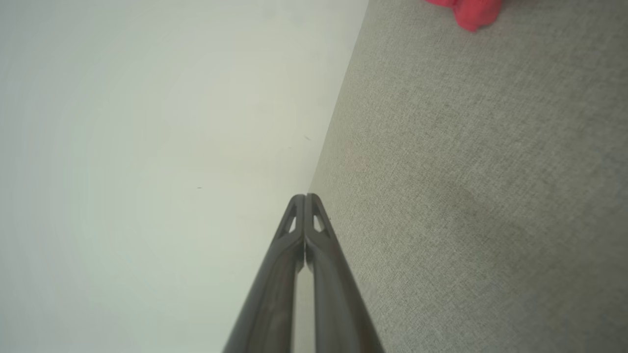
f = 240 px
Range to pixel [575, 104]?
A: 4 in
B: 2 in
Answer: A: 4 in
Work out which of pixel [584, 154] and pixel [508, 253] is closer to the camera.
A: pixel [508, 253]
B: pixel [584, 154]
Answer: B: pixel [584, 154]
Roughly how far is pixel [508, 253] from pixel [584, 154] in the actual scene?
A: 5 in
B: 2 in
Answer: B: 2 in
